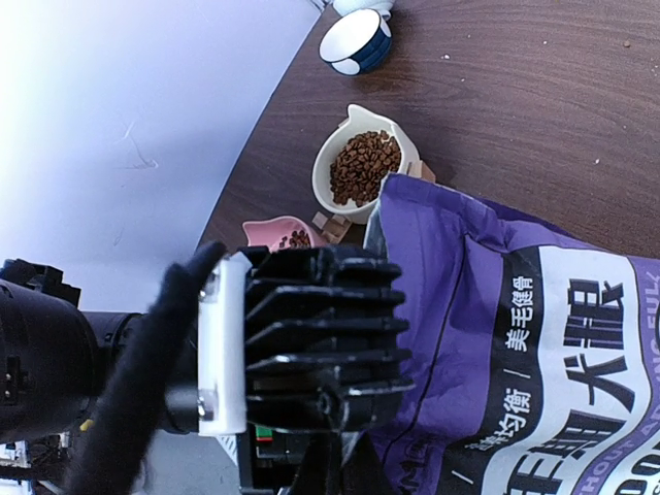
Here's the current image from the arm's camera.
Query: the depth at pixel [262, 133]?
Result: Roughly 630 mm
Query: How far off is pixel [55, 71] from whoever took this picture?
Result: Roughly 405 mm
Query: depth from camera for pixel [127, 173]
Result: Roughly 565 mm
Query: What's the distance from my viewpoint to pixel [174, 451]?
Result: Roughly 533 mm
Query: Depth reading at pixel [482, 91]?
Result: Roughly 373 mm
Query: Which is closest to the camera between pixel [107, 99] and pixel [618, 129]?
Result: Pixel [618, 129]
